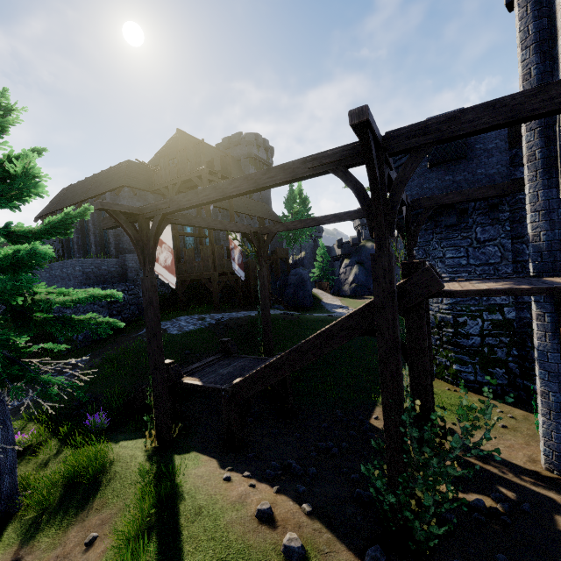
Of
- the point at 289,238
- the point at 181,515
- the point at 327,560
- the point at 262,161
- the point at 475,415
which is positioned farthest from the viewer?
the point at 262,161

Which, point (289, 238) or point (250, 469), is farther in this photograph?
point (289, 238)

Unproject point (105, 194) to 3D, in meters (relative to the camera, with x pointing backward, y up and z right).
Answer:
(-24.53, 7.55, -15.29)

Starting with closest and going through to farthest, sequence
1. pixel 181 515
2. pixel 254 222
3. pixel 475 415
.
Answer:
pixel 475 415, pixel 181 515, pixel 254 222

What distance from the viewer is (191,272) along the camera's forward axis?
2303cm

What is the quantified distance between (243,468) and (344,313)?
2909 cm

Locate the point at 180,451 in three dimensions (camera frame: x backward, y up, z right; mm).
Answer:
(-7523, -4596, -2692)

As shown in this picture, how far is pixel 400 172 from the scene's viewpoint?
14.6 feet

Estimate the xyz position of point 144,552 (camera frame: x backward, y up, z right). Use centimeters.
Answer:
(-469, -455, -228)

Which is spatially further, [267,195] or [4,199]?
[267,195]

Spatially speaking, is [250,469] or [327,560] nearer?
[327,560]

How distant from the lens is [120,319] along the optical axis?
802 inches

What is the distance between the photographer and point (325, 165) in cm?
499

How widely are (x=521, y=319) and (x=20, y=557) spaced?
16587 millimetres

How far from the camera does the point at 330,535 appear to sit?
15.9ft

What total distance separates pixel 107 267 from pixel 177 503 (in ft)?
64.2

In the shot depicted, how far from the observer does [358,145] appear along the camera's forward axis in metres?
4.66

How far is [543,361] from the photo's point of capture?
275 inches

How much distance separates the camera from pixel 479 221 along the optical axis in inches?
456

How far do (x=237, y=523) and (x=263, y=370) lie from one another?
3.14 m

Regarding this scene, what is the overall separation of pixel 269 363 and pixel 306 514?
10.2 ft

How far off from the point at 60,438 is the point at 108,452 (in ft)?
10.5

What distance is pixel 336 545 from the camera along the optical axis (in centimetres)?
468
